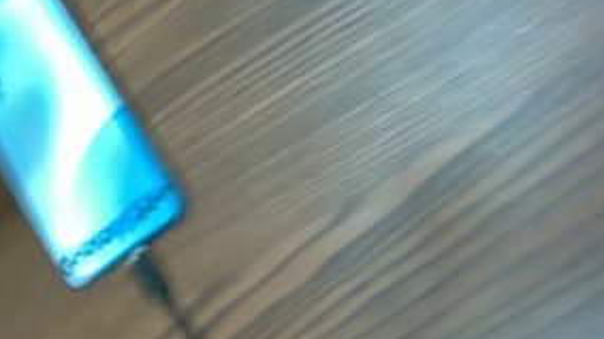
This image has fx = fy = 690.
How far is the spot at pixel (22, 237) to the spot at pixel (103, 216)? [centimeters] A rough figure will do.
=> Somewhere around 5 centimeters.
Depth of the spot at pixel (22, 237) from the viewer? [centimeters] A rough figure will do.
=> Its depth is about 34 centimeters.
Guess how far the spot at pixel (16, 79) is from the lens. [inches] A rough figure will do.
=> 13 inches or so.
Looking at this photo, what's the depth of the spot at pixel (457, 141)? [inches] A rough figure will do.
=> Roughly 11 inches from the viewpoint.
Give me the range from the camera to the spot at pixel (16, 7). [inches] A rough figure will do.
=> The camera is 13 inches from the spot at pixel (16, 7).
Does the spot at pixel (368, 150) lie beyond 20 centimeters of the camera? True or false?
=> True
